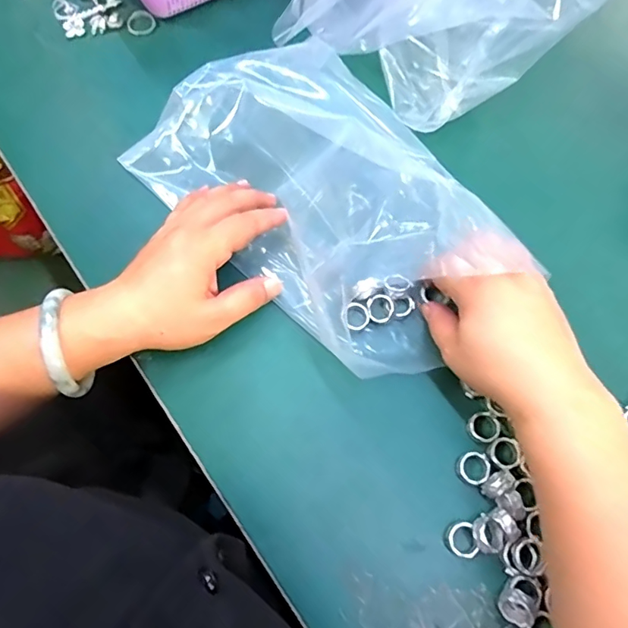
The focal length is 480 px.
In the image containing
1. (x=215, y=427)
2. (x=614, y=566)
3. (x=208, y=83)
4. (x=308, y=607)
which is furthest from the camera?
(x=208, y=83)

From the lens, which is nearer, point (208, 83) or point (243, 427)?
point (243, 427)

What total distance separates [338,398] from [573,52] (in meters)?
0.36

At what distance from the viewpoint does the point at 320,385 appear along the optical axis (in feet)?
1.06

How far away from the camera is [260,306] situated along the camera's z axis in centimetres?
33.0

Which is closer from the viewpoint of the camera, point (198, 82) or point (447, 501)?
point (447, 501)

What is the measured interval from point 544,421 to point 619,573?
0.07 metres

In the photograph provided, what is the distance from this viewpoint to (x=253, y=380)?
0.32 meters

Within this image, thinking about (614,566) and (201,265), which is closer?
(614,566)

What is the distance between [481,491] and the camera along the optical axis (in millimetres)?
304

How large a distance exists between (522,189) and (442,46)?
146 mm

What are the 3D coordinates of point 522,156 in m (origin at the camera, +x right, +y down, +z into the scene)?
(0.172, -0.130, 0.395)

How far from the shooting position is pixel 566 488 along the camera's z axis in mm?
235

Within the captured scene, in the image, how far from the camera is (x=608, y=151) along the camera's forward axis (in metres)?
0.40

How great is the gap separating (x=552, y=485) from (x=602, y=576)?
42 millimetres

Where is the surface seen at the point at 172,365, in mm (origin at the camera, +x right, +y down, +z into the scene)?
(-96, 35, 323)

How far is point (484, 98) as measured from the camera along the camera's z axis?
39.7 centimetres

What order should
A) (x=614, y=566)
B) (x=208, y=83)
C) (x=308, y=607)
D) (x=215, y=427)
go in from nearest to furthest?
(x=614, y=566), (x=308, y=607), (x=215, y=427), (x=208, y=83)

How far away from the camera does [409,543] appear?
0.970ft

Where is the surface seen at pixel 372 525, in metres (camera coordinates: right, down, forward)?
(0.037, 0.132, 0.297)

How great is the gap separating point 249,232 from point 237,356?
0.08 metres

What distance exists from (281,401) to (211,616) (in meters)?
0.14

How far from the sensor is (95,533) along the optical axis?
20.4 centimetres
